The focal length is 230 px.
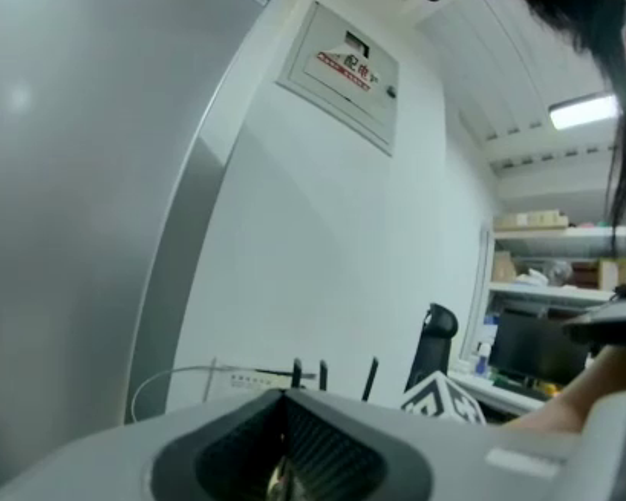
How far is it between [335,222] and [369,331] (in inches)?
13.91

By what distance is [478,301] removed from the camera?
1.492 metres

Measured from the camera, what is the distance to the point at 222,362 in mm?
465

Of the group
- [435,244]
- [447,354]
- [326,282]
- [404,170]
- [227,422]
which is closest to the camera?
[227,422]

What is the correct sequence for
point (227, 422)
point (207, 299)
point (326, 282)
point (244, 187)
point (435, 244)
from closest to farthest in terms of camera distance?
point (227, 422)
point (207, 299)
point (244, 187)
point (326, 282)
point (435, 244)

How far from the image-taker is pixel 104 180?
0.434 ft

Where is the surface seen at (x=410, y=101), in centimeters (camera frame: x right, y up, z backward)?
(42.2, 61.6, -88.3)

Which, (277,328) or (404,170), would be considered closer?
(277,328)

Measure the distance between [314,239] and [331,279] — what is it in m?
0.119

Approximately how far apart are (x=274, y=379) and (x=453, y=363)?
1.343 metres

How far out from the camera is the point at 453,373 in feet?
3.858

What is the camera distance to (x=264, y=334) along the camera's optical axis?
52.3cm

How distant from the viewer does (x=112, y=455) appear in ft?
0.110

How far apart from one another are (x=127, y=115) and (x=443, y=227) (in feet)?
4.814

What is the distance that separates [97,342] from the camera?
0.413 feet

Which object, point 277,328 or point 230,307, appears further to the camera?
point 277,328

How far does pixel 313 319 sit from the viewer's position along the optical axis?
59.6 centimetres

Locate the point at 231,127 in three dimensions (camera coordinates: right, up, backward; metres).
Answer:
(-0.246, 0.402, -0.676)

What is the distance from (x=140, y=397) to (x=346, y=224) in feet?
2.452

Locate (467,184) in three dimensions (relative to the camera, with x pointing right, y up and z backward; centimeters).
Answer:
(109.9, 47.5, -153.4)

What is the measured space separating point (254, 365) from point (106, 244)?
47.2cm

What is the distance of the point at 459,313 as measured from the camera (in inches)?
55.90

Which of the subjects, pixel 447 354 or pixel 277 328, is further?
pixel 447 354
